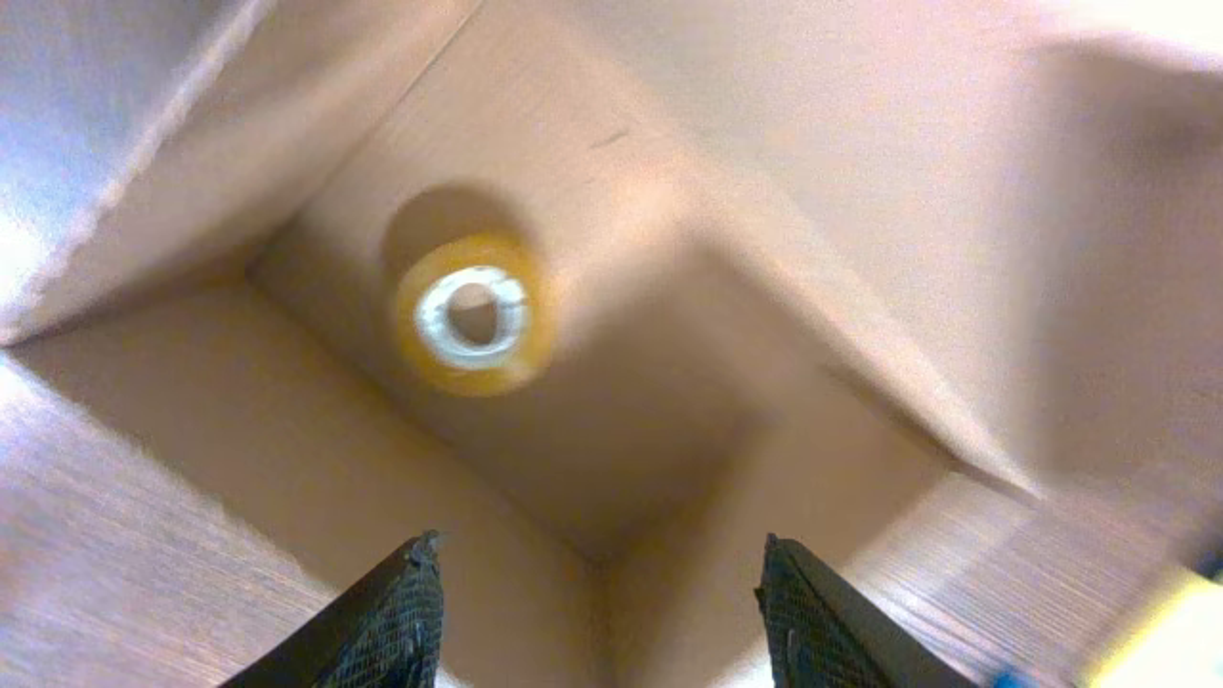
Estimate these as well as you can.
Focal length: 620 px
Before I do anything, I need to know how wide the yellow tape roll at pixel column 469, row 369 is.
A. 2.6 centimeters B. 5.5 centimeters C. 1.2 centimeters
B.
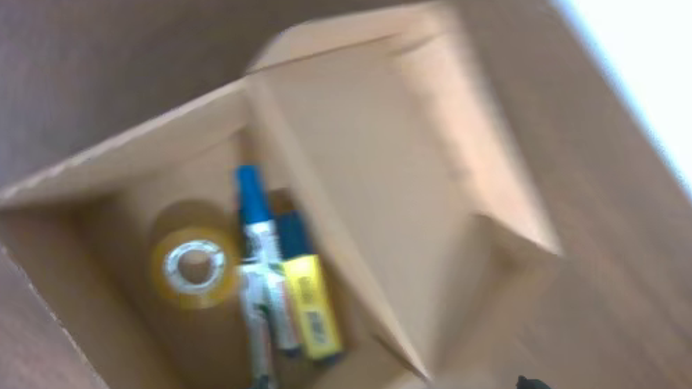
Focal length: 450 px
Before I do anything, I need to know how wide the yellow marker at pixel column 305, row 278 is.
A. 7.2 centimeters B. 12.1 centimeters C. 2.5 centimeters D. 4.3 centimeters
C.
